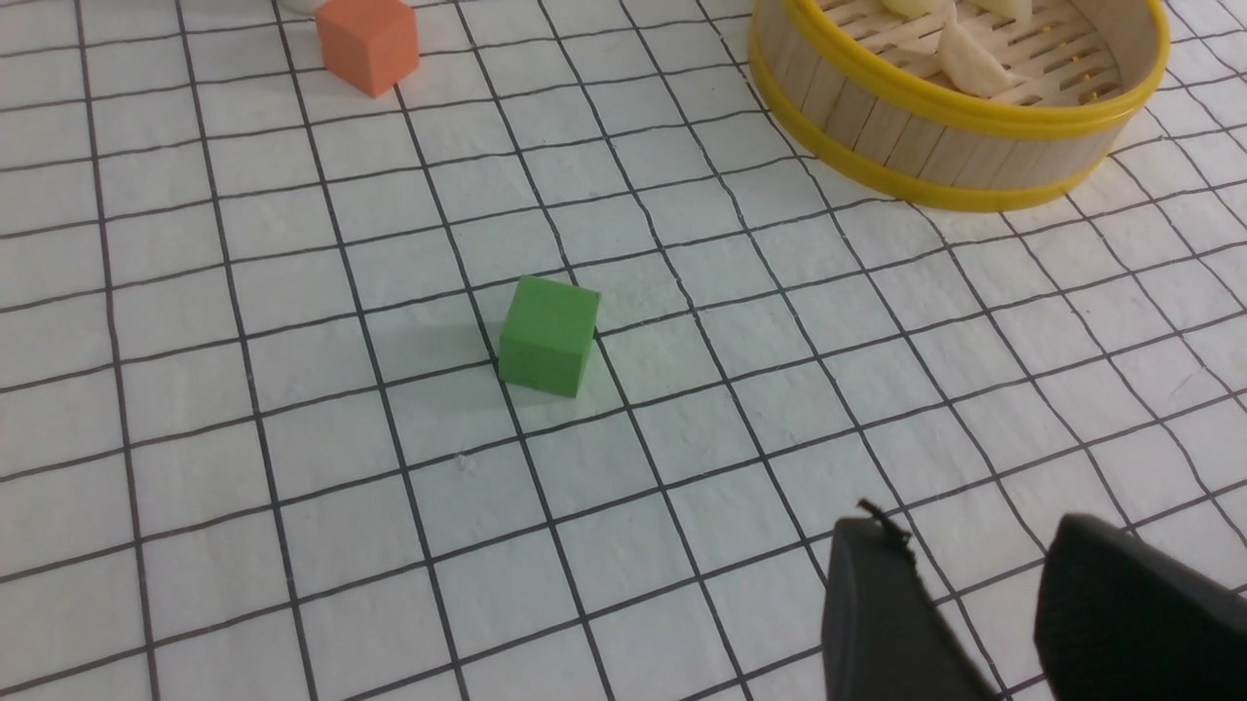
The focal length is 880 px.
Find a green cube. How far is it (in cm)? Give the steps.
Pixel: (551, 317)
Edge pixels: (534, 389), (560, 284)
Span in pixels = sqrt((560 - 534)^2 + (389 - 284)^2) = 108 px
True span: about 4.7 cm
Distance from the camera = focal length * true span / span in pixels = 880 * 4.7 / 108 = 38.3 cm
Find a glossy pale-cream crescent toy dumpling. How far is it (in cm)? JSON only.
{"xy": [971, 66], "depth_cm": 48.4}
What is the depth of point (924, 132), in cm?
45.4
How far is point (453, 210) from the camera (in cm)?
43.7
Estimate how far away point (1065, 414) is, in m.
0.426
